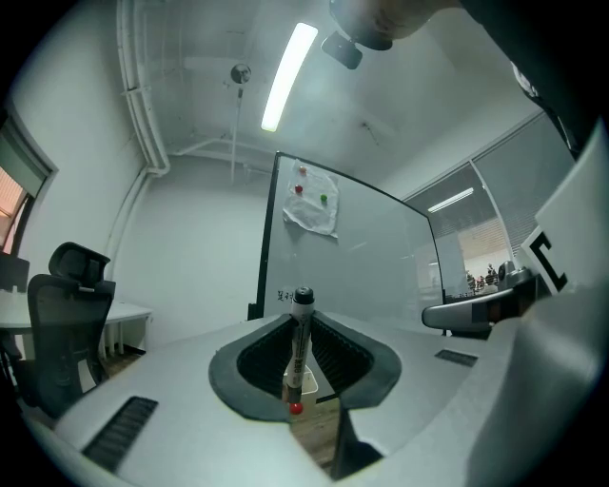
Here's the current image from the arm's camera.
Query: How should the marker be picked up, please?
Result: Grip it gently around the barrel.
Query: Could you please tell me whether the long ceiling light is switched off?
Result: No, the long ceiling light is switched on.
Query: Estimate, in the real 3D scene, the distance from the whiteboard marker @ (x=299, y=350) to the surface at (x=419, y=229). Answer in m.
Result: I'd say 1.05 m.
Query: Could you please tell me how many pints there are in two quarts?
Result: There are four pints in two quarts.
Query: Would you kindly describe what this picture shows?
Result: A fisheye view of an office-like room shows a marker with a black cap between dark gripper fingers, with a whiteboard behind it, a black mesh chair on the left and a lit ceiling light above.
